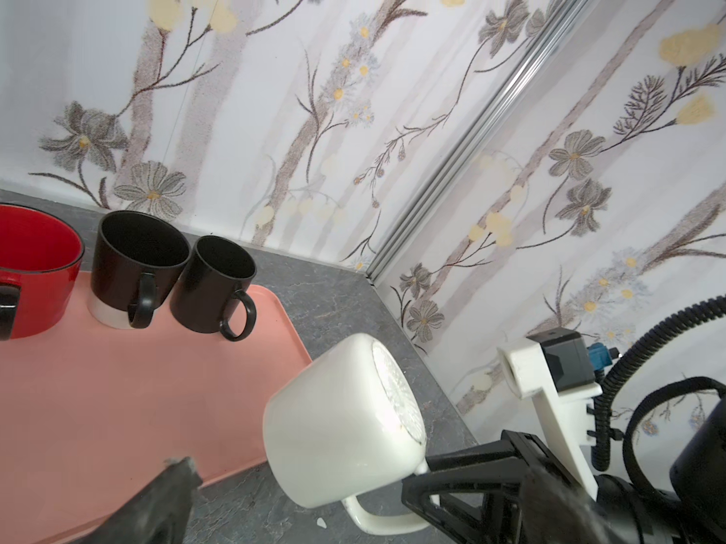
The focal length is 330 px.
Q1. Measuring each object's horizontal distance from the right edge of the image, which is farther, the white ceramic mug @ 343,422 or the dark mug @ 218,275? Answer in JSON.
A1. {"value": "the dark mug"}

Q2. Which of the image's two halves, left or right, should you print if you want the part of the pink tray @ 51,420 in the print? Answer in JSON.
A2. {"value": "left"}

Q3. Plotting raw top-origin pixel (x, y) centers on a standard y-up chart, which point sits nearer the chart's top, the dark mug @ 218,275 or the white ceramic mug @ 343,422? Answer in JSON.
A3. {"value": "the white ceramic mug"}

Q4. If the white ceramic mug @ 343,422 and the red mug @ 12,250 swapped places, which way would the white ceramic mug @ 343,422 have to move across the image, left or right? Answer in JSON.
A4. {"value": "left"}

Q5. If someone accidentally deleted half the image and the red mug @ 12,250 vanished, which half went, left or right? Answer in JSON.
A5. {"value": "left"}

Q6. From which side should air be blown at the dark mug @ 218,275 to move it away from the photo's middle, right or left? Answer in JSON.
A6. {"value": "right"}

